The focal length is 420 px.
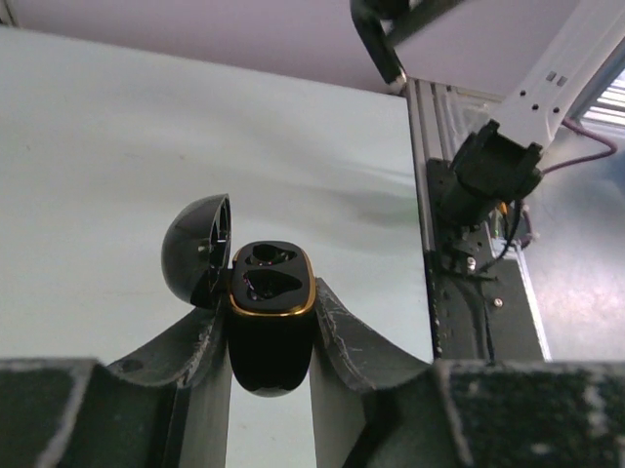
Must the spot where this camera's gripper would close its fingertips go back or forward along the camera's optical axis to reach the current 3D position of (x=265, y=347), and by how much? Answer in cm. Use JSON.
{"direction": "back", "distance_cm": 4.6}

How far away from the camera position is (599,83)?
2.439ft

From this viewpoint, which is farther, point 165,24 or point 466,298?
point 165,24

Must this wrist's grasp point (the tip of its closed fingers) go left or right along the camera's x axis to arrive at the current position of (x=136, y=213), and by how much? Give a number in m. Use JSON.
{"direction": "left", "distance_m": 0.199}

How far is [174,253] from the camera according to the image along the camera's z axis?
9.6cm

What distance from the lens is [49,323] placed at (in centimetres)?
39.3

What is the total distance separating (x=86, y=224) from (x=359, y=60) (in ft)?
1.736

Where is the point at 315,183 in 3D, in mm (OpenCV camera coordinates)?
(4, -68, 573)

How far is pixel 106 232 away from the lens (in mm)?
466

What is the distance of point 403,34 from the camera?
10.6 cm

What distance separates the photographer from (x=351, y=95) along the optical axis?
0.712 meters

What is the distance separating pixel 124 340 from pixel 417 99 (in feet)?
1.964

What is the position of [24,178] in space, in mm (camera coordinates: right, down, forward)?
(-354, -68, 488)

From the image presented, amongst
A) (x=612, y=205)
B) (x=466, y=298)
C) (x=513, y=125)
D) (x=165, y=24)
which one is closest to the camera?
(x=513, y=125)

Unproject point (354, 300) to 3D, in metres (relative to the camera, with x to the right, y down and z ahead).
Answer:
(0.047, 0.075, 0.476)

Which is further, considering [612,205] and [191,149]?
[612,205]

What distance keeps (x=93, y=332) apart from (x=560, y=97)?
0.507 metres

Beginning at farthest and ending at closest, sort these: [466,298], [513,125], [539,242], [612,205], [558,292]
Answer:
[612,205], [539,242], [558,292], [466,298], [513,125]

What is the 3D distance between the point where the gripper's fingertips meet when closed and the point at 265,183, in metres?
0.419

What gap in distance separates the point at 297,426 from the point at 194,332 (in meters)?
0.331

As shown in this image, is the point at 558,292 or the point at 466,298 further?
the point at 558,292

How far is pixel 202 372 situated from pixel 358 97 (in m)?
0.696

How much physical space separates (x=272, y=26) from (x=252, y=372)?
2.327 feet

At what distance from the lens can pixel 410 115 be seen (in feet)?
2.319

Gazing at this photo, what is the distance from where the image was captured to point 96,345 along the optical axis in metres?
0.390

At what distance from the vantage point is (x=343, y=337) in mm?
91

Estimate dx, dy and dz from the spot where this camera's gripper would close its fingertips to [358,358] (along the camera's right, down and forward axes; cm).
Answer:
(2.2, 0.4, -7.0)
